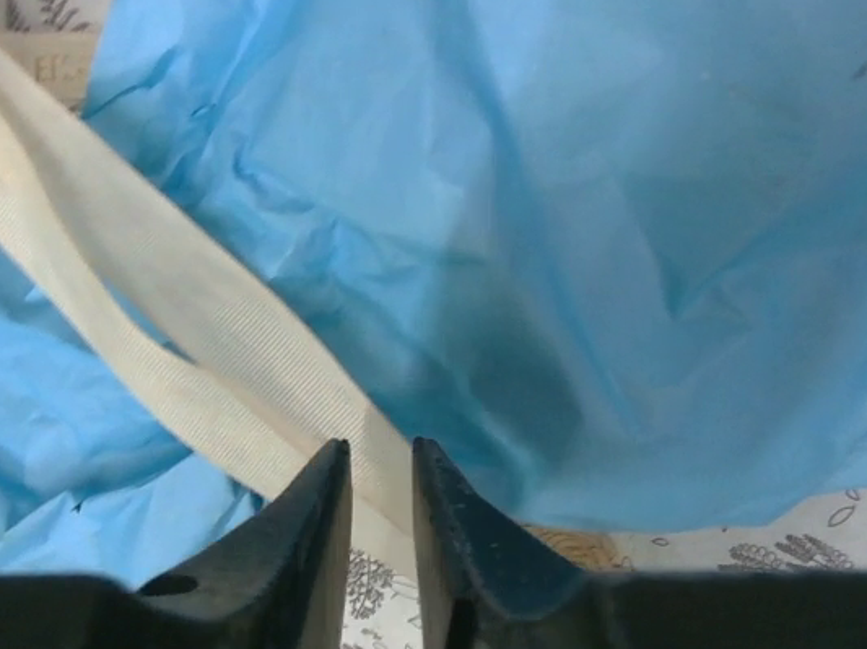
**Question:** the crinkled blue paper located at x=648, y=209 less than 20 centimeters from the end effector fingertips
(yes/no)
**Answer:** Yes

